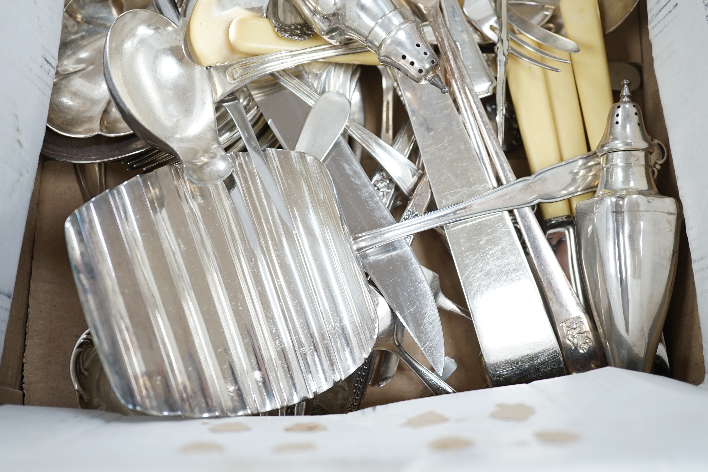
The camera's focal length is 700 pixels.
> Where along the depth axis is the knife blade at pixel (483, 250), counting from the camera, in millimeters? Leave out the unit.
319
> Where along the depth axis is the pepper shaker with pierced top at pixel (629, 243), counting from the camera, in millimeters? Leave out the unit.
301
> Where along the depth axis is point (227, 77), counting from the camera, in millimeters? Leave out the unit.
316
> Where along the depth axis is point (590, 49), counting from the camera, in millimeters? Leave out the unit.
347
> Where along the depth axis is point (510, 210), counting from the camera, in millimeters? Leave out the unit.
329
